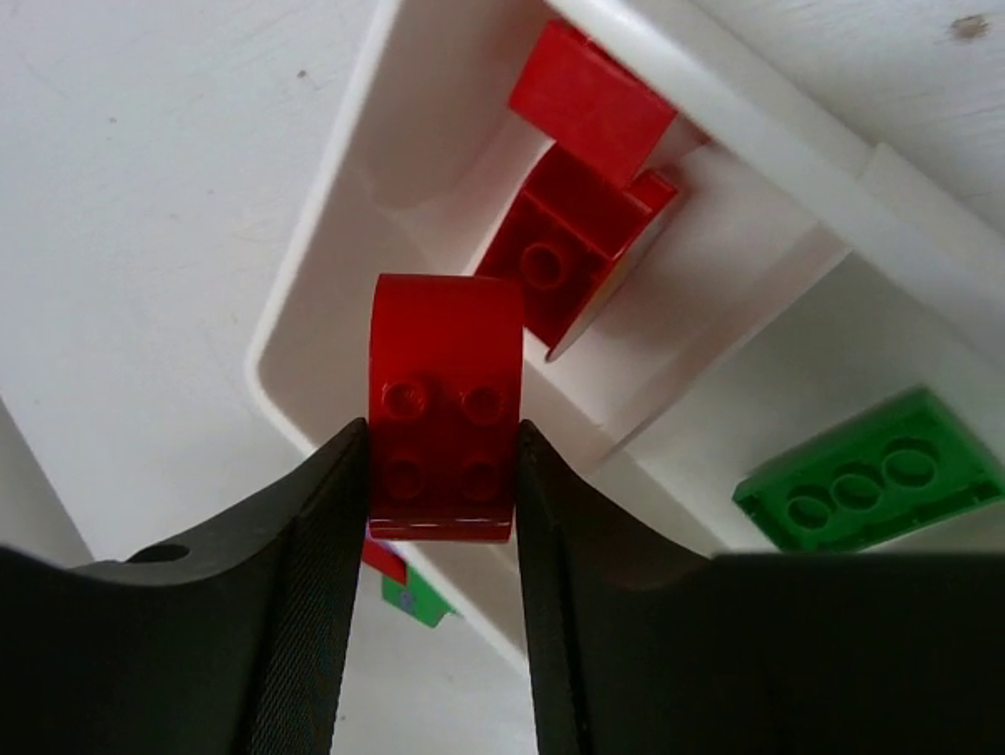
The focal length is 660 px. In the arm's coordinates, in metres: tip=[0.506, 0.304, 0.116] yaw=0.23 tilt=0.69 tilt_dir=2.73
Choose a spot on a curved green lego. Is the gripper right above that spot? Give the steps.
Curved green lego: pixel (902, 466)
Where the gripper would land: (443, 436)
Gap right in the image ≈ 0.093 m
Gap up in the image ≈ -0.023 m
Image right, in the arm's axes = (cos(yaw), sin(yaw)) = (cos(0.23), sin(0.23)) = (0.974, 0.228)
Image up, in the arm's axes = (-sin(yaw), cos(yaw)) = (-0.228, 0.974)
Move = gap right * image right + gap up * image up = 0.093 * (0.974, 0.228) + (-0.023) * (-0.228, 0.974) = (0.096, -0.001) m
Target = tip + move = (0.506, 0.304) + (0.096, -0.001) = (0.602, 0.303) m
Length of the move = sqrt(0.096^2 + (-0.001)^2) = 0.096 m
Lined up (within 0.02 m)? 0.096 >= 0.02, so no
